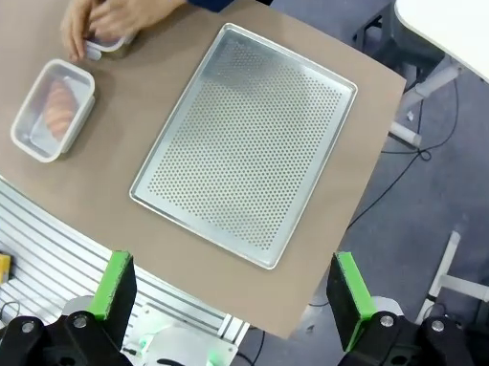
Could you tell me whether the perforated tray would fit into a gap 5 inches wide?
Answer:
Nope.
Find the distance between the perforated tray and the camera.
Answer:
Roughly 25.7 inches.
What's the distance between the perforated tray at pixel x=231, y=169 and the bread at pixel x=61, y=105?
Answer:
Roughly 14.5 inches.
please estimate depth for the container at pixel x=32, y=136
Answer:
Roughly 25.4 inches.
